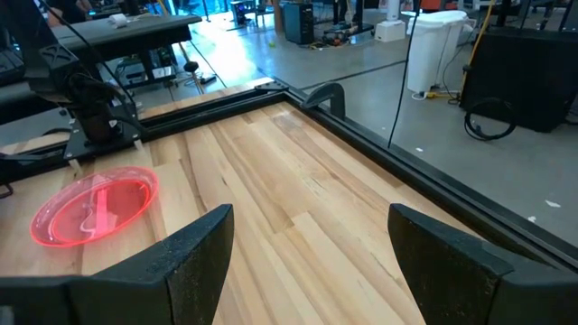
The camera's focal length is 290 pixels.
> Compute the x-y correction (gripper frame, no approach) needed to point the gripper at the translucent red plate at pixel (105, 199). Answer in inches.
left 10.6 and down 5.4
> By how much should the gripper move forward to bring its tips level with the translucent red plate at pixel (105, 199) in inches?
10.7
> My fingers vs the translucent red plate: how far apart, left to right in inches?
left 10.6
